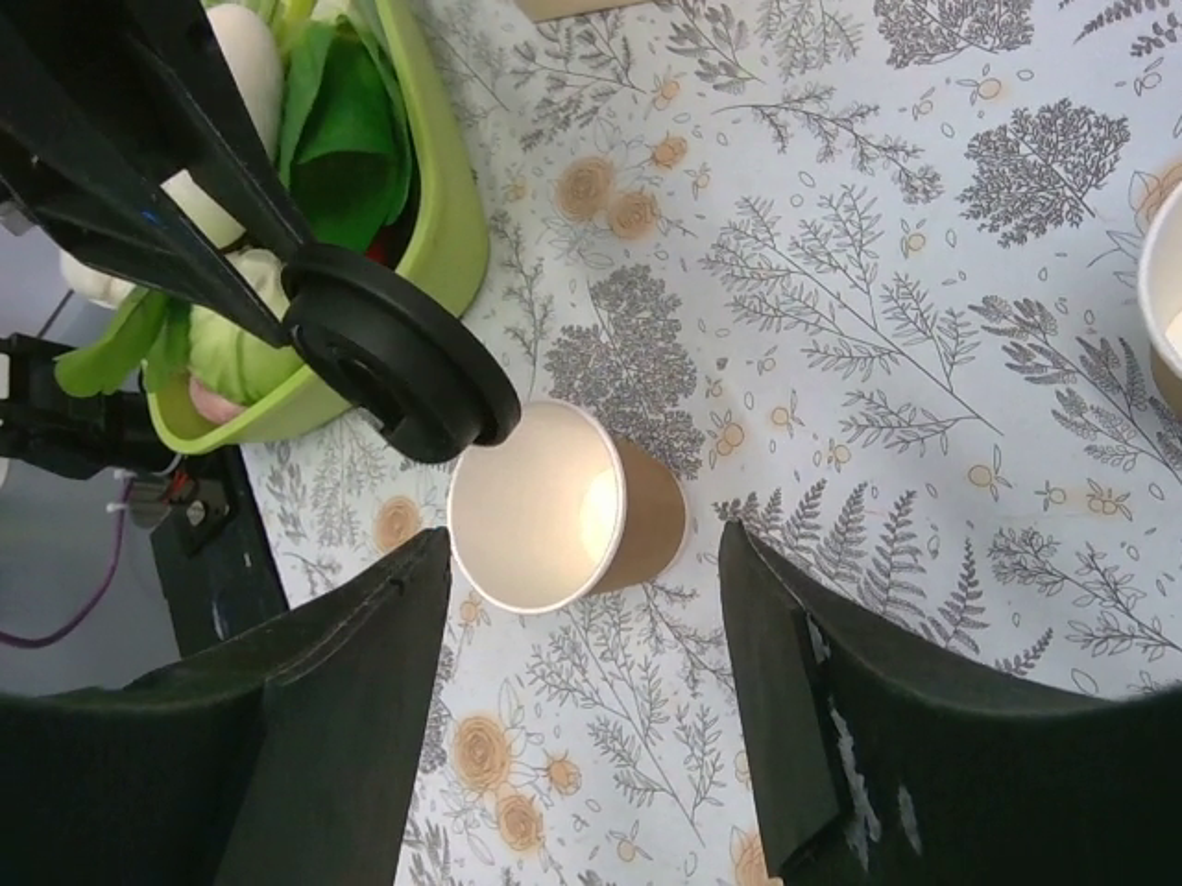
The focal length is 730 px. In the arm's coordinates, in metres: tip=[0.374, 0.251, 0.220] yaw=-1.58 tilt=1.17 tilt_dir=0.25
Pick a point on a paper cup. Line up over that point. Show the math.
Paper cup: pixel (564, 512)
Going straight down, the gripper lands at: (827, 584)
Error right in the picture ≈ -0.111 m
Error up in the picture ≈ 0.035 m
Picture right, in the arm's axes = (cos(yaw), sin(yaw)) = (cos(-1.58), sin(-1.58)) = (-0.009, -1.000)
Picture up, in the arm's axes = (-sin(yaw), cos(yaw)) = (1.000, -0.009)
Move = error right × picture right + error up × picture up = -0.111 × (-0.009, -1.000) + 0.035 × (1.000, -0.009) = (0.036, 0.111) m
Goal = tip + move = (0.374, 0.251) + (0.036, 0.111) = (0.410, 0.362) m
Distance to move = √(0.036² + 0.111²) = 0.117 m
Lined up to begin with (within 0.02 m)? 0.117 ≥ 0.02, so no
